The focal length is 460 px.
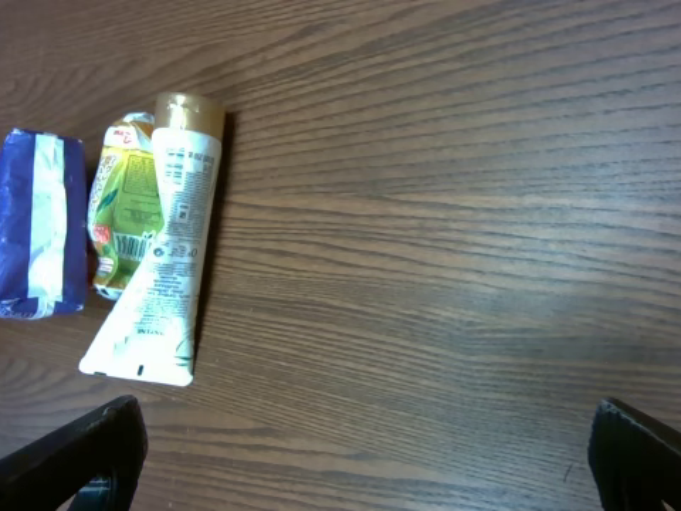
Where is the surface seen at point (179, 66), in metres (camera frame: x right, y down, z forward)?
(-0.131, -0.155, 0.382)

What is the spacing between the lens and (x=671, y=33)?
0.720ft

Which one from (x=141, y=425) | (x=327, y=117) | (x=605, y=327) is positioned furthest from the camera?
(x=327, y=117)

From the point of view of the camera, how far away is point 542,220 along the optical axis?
246 millimetres

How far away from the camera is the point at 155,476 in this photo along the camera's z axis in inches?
14.93

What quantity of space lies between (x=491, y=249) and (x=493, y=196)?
3.0 centimetres

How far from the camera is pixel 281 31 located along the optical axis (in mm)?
334

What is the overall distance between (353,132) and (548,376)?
0.189m

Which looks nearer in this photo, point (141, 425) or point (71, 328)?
point (141, 425)

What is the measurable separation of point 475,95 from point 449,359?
6.15 inches

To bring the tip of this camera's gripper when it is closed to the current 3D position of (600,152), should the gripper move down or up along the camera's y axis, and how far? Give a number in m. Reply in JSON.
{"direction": "up", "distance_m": 0.088}

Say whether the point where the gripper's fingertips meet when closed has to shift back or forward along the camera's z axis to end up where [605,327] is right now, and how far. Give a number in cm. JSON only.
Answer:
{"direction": "forward", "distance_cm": 13.5}

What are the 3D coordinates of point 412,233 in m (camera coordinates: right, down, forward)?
(0.044, -0.014, 0.282)

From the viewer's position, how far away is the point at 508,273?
25.4cm

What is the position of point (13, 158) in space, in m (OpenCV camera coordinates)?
(-0.230, -0.068, 0.333)

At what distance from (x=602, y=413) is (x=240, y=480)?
12.13 inches

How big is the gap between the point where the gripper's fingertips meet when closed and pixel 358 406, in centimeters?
21.0

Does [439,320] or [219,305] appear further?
[219,305]

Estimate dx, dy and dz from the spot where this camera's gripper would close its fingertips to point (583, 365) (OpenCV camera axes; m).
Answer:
(0.123, 0.023, 0.139)

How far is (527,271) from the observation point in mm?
249

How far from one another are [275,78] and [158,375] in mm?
235

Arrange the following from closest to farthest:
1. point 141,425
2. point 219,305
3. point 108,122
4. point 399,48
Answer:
point 141,425
point 399,48
point 219,305
point 108,122

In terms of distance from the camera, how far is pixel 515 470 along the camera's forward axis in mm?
249

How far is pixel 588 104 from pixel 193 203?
0.825 feet

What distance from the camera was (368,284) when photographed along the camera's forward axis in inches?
11.59

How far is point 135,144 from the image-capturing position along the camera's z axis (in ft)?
1.134

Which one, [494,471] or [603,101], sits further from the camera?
[494,471]
